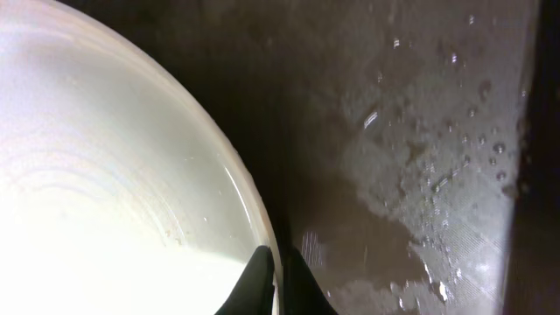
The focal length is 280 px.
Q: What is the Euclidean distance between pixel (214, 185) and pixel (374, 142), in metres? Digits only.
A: 0.057
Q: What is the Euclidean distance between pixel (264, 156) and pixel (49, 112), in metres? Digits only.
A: 0.087
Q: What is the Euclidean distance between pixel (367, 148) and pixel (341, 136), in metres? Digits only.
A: 0.009
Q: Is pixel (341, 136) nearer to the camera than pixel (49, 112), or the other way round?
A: pixel (341, 136)
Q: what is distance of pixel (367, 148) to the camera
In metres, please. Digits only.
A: 0.087
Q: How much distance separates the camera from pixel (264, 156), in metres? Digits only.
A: 0.094
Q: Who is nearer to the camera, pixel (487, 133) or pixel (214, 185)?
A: pixel (487, 133)
